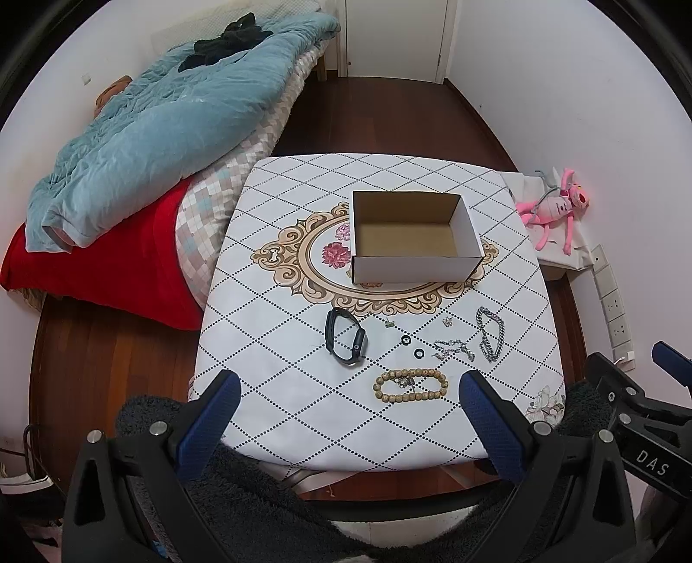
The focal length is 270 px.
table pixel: (281, 411)
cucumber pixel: no cucumber in view
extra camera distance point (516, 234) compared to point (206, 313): 6 centimetres
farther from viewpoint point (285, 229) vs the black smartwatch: point (285, 229)
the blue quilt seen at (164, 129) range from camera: 36 centimetres
